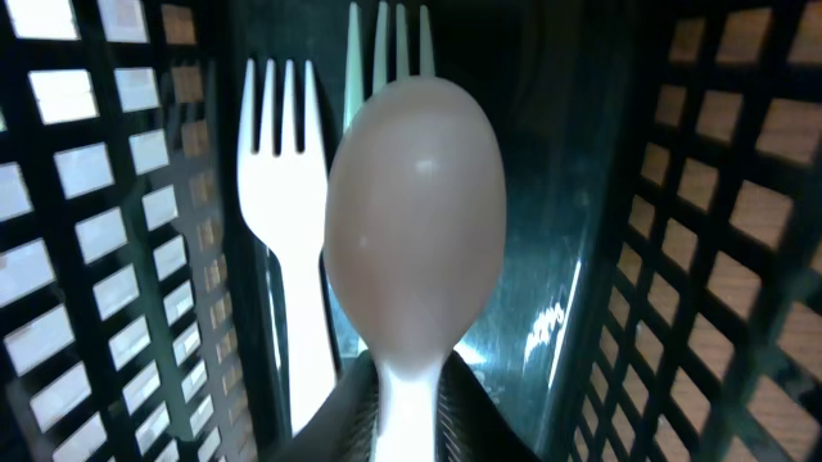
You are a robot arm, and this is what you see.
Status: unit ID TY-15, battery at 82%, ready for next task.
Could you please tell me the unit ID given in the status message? TY-15
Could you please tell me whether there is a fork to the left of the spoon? Yes, there is
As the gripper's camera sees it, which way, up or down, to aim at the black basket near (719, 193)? Up.
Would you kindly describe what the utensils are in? They are in a dark basket with grid-like sides.
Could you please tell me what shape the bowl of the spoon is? Oval, like an egg
